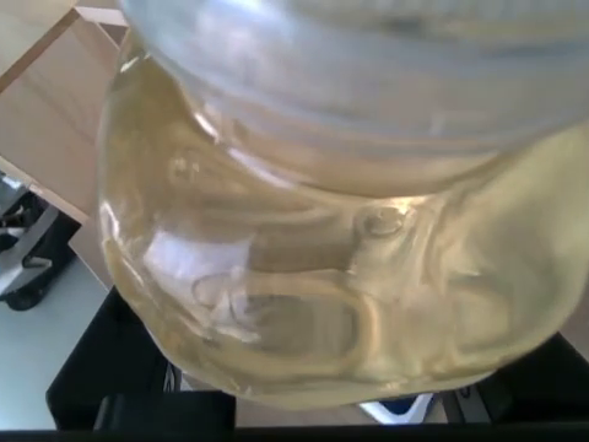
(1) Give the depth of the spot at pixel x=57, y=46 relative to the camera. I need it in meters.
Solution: Depth: 0.622 meters.
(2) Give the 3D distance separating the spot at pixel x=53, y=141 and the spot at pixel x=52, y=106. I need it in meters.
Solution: Best guess: 0.063 meters.
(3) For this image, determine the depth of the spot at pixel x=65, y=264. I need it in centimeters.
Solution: Approximately 172.1 centimeters.
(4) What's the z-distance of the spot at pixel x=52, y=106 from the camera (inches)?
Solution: It's 25.6 inches away.
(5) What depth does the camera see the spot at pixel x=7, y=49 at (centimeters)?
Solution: 63.5 centimeters.
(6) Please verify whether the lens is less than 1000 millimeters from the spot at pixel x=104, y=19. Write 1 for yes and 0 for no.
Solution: 1
